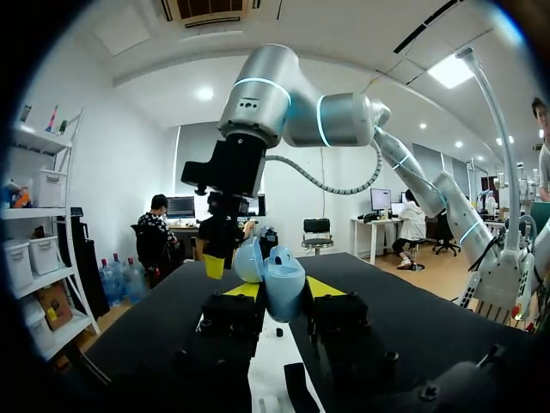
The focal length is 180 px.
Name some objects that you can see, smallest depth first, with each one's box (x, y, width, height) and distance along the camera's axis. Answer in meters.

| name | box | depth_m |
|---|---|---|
| black office chair | [131, 225, 44, 63] | 1.567 |
| black office chair | [302, 219, 32, 37] | 2.079 |
| white desk | [351, 219, 51, 46] | 2.267 |
| computer monitor | [167, 196, 28, 23] | 2.459 |
| computer monitor | [370, 188, 21, 23] | 2.608 |
| computer monitor | [391, 202, 14, 13] | 2.650 |
| computer monitor | [240, 194, 26, 23] | 2.705 |

